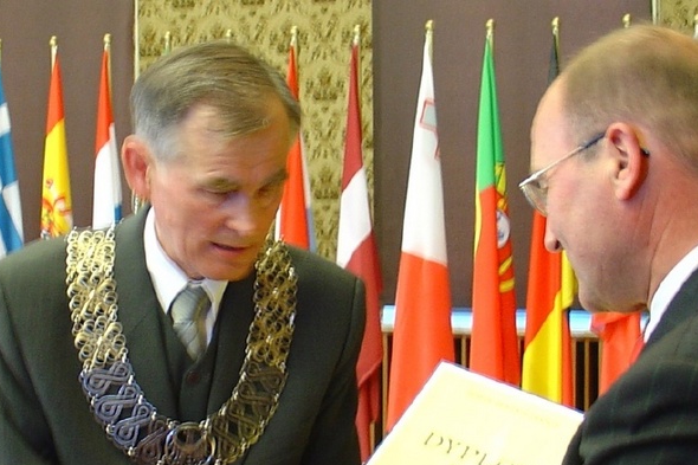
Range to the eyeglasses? 5.7 feet.
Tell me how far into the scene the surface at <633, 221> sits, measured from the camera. 5.5 feet.
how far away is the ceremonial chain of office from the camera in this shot 6.4 feet.
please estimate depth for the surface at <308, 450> 6.8 feet.
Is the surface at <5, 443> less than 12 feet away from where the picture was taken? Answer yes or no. Yes.
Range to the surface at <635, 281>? 5.6 feet.
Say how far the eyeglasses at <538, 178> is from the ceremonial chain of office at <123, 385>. 1.7 feet.
